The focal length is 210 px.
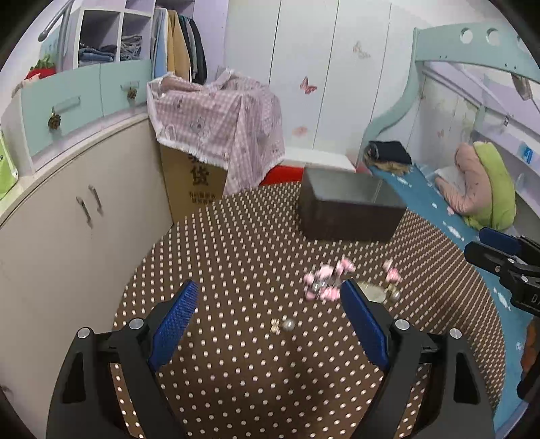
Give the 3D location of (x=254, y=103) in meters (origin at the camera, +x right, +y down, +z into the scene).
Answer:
(-0.073, -0.557, 0.827)

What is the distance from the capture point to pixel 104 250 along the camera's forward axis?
23.81 inches

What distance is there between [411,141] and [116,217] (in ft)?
6.627

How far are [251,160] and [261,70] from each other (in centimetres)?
83.9

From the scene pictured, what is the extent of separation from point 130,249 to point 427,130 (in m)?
2.196

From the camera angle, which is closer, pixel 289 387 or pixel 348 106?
pixel 289 387

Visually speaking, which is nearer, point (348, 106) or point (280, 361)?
point (280, 361)

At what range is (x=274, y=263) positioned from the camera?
24.7 cm

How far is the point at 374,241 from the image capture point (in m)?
0.288

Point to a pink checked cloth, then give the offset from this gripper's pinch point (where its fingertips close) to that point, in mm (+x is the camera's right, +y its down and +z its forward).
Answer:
(216,135), offset (-217, -396, 627)

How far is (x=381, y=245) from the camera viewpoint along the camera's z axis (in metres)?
0.284

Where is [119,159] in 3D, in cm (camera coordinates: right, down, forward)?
(-58.9, -26.0, 62.5)

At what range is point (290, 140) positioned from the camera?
1515 millimetres

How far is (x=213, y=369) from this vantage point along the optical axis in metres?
0.145

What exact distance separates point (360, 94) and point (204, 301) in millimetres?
1624

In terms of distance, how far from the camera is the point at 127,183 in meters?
0.703

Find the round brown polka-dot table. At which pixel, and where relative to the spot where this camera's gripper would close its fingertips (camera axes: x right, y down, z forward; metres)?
(236, 371), offset (-0.029, 0.091, 0.016)

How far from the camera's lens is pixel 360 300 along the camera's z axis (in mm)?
87

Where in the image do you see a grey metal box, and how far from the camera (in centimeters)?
(351, 209), 24.9 centimeters

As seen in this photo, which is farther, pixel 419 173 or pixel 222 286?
pixel 419 173

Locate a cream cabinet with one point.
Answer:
[68,220]
